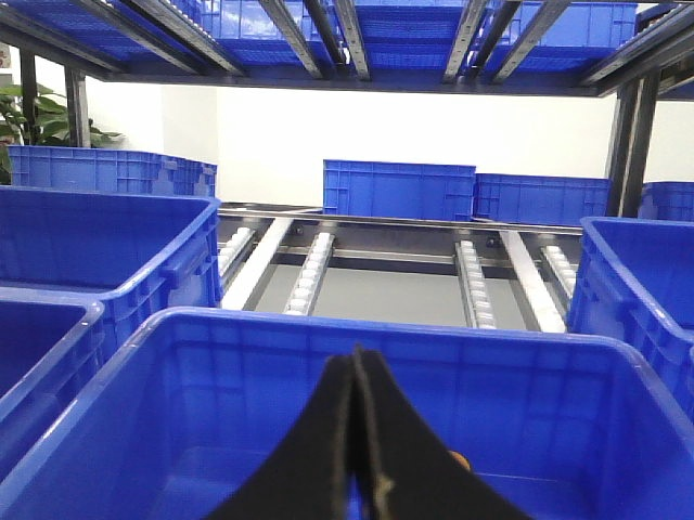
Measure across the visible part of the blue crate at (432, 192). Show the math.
Physical size ≈ 41.9 cm
Edges: (324, 187), (473, 193)
Size in the image = √((473 − 324)² + (193 − 187)²) = 149 px
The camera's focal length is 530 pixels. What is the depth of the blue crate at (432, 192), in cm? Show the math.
Distance from the camera = focal length × physical size ÷ size in the image = 530 × 41.9 ÷ 149 = 149.0 cm
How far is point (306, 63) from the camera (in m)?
1.845
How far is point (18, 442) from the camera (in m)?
0.378
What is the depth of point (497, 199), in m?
1.810
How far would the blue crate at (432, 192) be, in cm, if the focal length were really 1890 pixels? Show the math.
Distance from the camera = focal length × physical size ÷ size in the image = 1890 × 41.9 ÷ 149 = 531.5 cm
